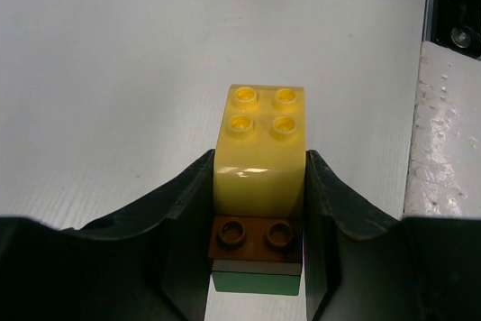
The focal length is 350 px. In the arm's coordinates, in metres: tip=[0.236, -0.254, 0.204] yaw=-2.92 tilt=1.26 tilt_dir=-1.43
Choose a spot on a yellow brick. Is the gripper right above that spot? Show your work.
Yellow brick: at (259, 144)
Going straight down, the gripper lands at: (258, 158)
Offset right in the picture ≈ -0.006 m
Offset up in the picture ≈ -0.002 m
Picture right, in the arm's axes = (cos(yaw), sin(yaw)) = (cos(-2.92), sin(-2.92)) = (-0.976, -0.220)
Picture up, in the arm's axes = (-sin(yaw), cos(yaw)) = (0.220, -0.976)
Move = offset right × picture right + offset up × picture up = -0.006 × (-0.976, -0.220) + (-0.002) × (0.220, -0.976) = (0.005, 0.003) m
Target = tip + move = (0.236, -0.254) + (0.005, 0.003) = (0.241, -0.251) m
Distance to move = √(0.005² + 0.003²) = 0.006 m
Lined up (within 0.02 m)? 0.006 < 0.02, so yes
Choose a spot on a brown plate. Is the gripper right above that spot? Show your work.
Brown plate: at (257, 236)
Going straight down, the gripper lands at: (258, 158)
Offset right in the picture ≈ -0.004 m
Offset up in the picture ≈ -0.033 m
Picture right, in the arm's axes = (cos(yaw), sin(yaw)) = (cos(-2.92), sin(-2.92)) = (-0.976, -0.220)
Picture up, in the arm's axes = (-sin(yaw), cos(yaw)) = (0.220, -0.976)
Move = offset right × picture right + offset up × picture up = -0.004 × (-0.976, -0.220) + (-0.033) × (0.220, -0.976) = (-0.003, 0.033) m
Target = tip + move = (0.236, -0.254) + (-0.003, 0.033) = (0.233, -0.221) m
Distance to move = √((-0.003)² + 0.033²) = 0.033 m
Lined up (within 0.02 m)? 0.033 ≥ 0.02, so no
